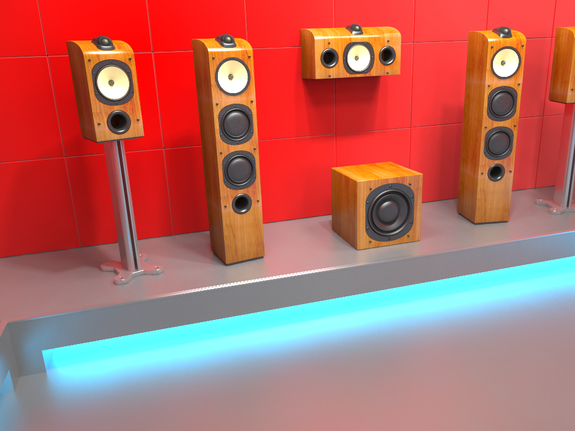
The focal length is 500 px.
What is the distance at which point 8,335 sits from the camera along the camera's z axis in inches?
76.4

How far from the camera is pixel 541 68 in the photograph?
3249 millimetres

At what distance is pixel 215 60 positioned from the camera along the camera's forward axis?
6.95 feet

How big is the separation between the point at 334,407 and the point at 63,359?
3.90 feet

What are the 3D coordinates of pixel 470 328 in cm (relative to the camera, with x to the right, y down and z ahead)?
(82, 51, 224)

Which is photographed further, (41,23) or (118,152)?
(41,23)

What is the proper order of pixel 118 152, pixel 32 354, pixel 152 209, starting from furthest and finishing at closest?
pixel 152 209
pixel 118 152
pixel 32 354

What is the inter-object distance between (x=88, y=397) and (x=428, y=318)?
150 cm

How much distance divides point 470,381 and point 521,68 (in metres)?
1.64

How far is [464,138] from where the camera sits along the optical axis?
2.86 m

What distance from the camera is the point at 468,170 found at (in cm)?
284

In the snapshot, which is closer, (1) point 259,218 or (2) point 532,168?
(1) point 259,218

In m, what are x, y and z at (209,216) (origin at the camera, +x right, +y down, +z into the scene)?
(-0.39, 0.01, 2.50)

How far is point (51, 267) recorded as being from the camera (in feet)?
8.10

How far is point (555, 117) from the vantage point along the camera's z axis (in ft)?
11.1

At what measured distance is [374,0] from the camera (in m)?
2.81

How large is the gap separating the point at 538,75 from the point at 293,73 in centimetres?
168

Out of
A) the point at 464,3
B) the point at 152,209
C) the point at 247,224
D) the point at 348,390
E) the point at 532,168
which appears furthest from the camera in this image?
the point at 532,168

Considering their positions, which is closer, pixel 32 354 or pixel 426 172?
pixel 32 354

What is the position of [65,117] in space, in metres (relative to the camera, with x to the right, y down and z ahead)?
(-1.12, -0.50, 2.53)

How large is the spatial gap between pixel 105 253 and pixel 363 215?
135 centimetres

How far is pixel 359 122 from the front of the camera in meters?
2.99

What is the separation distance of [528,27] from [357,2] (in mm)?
1182
